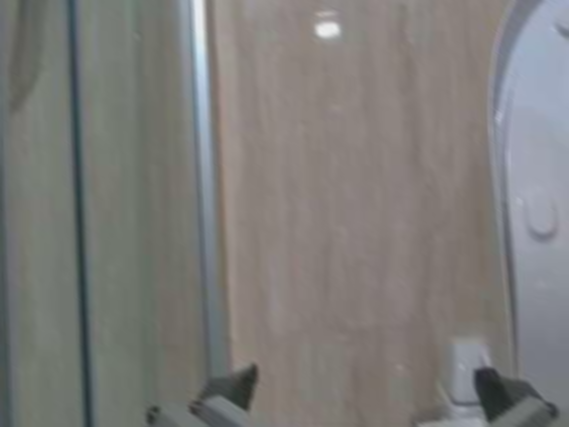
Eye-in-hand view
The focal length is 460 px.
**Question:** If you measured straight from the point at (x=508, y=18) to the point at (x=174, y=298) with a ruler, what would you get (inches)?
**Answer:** ~21.9 in

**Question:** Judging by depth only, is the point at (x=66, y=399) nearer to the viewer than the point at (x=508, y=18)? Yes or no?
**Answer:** yes

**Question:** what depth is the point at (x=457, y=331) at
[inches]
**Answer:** ~29.2 in

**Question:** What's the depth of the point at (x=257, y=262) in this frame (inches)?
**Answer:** ~31.1 in

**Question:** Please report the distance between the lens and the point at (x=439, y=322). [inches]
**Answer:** ~29.3 in

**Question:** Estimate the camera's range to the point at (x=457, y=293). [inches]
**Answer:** ~29.5 in

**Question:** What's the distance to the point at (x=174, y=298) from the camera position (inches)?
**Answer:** ~28.0 in

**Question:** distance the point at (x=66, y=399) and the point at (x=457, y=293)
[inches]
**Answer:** ~23.0 in

